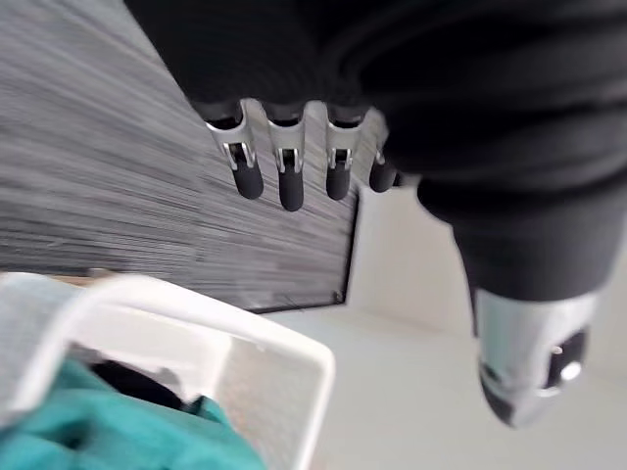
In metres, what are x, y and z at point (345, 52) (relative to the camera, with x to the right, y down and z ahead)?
(0.005, -0.040, 0.062)

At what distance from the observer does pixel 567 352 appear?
0.092 meters

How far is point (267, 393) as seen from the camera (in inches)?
12.18

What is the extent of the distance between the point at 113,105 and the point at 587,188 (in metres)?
0.894

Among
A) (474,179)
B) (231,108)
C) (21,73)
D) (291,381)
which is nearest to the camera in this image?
(474,179)

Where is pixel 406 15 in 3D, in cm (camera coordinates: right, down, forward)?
(1.4, -3.9, 5.0)

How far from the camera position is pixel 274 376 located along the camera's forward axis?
31.2 centimetres

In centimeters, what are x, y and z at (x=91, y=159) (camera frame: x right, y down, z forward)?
(-52.2, -19.1, 67.1)

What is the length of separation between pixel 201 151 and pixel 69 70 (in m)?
0.367

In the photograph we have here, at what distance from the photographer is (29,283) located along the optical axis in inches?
5.64

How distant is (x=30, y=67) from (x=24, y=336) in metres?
0.698

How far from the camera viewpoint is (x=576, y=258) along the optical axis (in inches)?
2.72

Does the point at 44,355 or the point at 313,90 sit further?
the point at 44,355

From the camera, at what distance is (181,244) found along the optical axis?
90.8 cm

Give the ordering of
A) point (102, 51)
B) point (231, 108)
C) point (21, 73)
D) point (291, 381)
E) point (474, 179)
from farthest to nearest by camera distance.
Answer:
point (102, 51), point (21, 73), point (291, 381), point (231, 108), point (474, 179)

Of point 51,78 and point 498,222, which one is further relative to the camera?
point 51,78

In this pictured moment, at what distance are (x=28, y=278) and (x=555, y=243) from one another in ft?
0.701

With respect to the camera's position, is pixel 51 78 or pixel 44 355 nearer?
pixel 44 355

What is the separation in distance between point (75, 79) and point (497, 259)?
85.9 centimetres

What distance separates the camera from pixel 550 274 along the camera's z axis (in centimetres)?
7.3

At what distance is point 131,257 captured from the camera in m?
0.777

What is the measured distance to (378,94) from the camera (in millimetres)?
67

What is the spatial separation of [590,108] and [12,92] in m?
0.816
